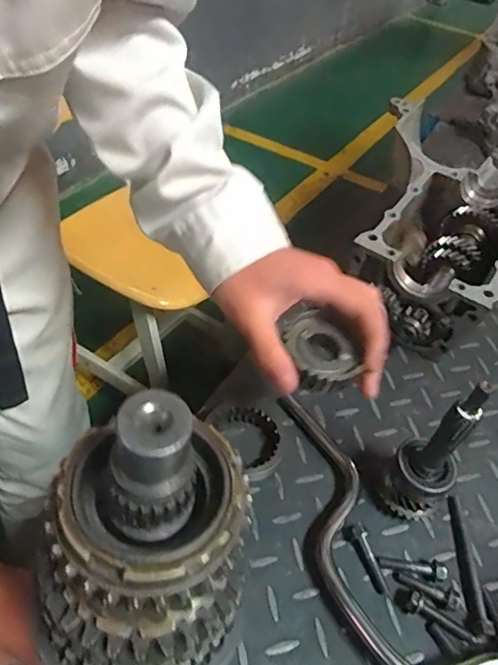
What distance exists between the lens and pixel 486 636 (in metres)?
0.35

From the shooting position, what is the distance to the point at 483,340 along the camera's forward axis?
555mm

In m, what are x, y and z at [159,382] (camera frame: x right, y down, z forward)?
(-0.179, 0.100, 1.026)

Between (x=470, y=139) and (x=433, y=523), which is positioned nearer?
(x=433, y=523)

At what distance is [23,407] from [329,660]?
0.42 meters

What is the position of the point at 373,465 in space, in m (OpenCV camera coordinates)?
(0.104, 0.111, 0.427)

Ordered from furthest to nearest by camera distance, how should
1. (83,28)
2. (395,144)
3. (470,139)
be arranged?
(395,144)
(470,139)
(83,28)

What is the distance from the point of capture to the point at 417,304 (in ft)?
1.56

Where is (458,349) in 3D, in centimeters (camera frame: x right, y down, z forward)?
(22.2, 1.8, 54.1)

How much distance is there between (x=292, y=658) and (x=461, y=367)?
1.062 ft

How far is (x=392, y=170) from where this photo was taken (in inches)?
84.13

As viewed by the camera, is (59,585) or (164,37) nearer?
(59,585)

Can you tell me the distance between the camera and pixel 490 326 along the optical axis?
0.57 m

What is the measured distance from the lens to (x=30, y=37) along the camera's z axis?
8.34 inches

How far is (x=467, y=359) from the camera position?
21.03 inches

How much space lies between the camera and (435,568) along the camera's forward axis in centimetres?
37.1

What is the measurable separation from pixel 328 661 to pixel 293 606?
0.04 m

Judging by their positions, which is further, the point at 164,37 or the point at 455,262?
the point at 455,262

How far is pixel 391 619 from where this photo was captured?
0.36m

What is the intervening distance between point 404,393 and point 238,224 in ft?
0.81

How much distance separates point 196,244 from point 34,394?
33.6cm

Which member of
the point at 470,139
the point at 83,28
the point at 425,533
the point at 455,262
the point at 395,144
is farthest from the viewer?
the point at 395,144

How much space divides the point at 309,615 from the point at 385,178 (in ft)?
6.72
